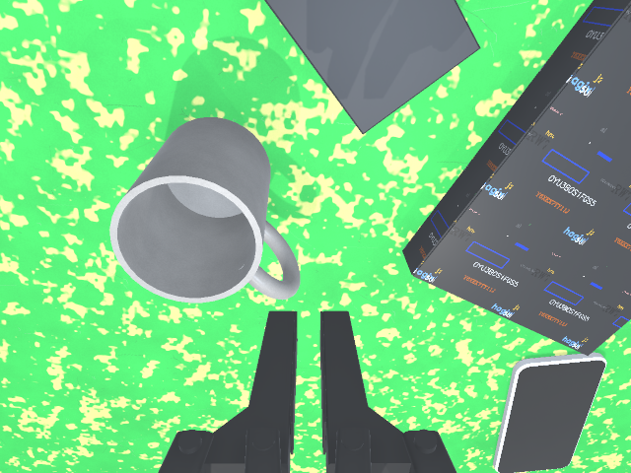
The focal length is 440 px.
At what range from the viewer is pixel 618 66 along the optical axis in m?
0.215

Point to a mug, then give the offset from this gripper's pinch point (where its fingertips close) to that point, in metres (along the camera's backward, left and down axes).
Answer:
(200, 223), offset (-0.133, 0.068, -0.035)

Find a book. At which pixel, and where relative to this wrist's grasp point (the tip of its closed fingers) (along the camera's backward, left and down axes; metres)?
[548,197], offset (-0.118, -0.135, -0.049)

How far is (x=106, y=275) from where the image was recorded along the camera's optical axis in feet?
0.982

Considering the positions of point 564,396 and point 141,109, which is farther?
point 564,396

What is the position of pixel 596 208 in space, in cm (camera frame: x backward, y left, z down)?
(-25.6, -16.4, -1.6)

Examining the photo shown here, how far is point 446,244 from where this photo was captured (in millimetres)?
264

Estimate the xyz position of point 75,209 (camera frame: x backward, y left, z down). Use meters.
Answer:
(-0.273, 0.149, -0.017)

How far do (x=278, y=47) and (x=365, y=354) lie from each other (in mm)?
234

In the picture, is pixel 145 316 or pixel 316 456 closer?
pixel 145 316

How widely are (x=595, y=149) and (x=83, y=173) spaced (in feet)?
0.954

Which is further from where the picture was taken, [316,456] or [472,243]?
[316,456]

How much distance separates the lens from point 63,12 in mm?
218

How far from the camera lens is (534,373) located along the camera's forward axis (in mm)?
358

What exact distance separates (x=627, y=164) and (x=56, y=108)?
316 millimetres

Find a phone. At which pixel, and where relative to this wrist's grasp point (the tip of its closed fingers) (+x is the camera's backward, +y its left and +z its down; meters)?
(546, 411), offset (-0.251, -0.204, 0.126)

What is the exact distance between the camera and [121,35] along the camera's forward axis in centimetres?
22.4

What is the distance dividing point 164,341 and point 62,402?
0.375ft

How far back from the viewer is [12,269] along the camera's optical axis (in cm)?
29.3

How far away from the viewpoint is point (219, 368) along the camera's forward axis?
0.350 m
